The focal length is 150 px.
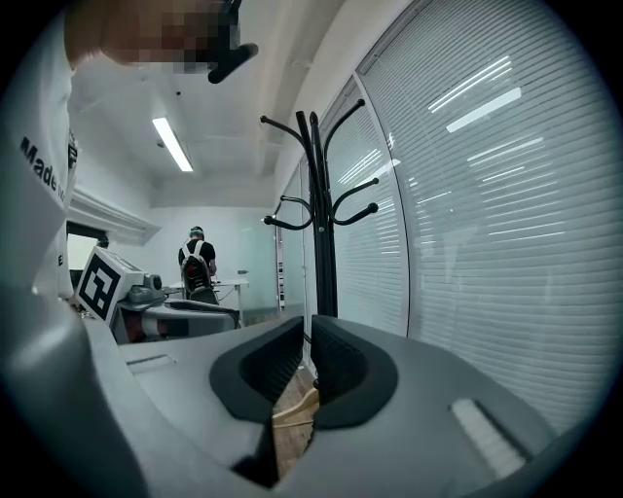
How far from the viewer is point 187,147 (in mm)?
2208

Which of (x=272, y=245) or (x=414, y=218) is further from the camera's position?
(x=272, y=245)

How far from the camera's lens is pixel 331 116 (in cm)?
104.1

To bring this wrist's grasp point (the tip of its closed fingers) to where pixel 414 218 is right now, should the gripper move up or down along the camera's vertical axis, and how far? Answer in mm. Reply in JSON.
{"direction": "up", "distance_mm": 159}

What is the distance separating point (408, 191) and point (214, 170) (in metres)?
4.410

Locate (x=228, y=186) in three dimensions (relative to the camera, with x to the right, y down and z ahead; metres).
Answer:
(-2.215, -1.607, 3.512)

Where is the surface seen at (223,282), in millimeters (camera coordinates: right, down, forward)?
(-1585, 674, 2411)

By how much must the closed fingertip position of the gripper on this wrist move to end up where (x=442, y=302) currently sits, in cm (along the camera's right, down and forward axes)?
(46.0, 14.1, 27.9)

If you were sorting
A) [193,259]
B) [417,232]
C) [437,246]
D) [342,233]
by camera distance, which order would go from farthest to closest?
[193,259], [342,233], [417,232], [437,246]

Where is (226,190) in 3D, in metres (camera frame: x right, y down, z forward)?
(-2.249, -1.489, 3.488)

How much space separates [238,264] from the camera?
337.9 cm

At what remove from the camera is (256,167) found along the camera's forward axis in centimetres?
351.0

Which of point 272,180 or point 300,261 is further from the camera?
point 272,180

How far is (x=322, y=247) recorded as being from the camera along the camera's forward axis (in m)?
0.361

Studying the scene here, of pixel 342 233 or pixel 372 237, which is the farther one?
pixel 342 233

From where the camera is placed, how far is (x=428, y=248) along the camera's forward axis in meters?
0.445

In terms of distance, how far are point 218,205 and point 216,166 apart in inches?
40.35

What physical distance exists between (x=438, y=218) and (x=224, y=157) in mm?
4032

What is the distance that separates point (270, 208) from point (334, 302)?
3873mm

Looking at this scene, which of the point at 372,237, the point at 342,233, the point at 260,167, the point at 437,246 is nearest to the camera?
the point at 437,246

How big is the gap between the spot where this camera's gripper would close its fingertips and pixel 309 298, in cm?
158.3

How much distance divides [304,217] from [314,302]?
3.087ft

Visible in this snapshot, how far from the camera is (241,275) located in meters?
3.396

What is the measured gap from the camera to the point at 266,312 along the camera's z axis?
350.8cm

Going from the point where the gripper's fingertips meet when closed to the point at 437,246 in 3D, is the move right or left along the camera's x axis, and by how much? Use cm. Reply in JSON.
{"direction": "right", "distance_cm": 44.5}

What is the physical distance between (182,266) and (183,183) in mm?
3033

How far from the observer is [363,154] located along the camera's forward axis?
725 mm
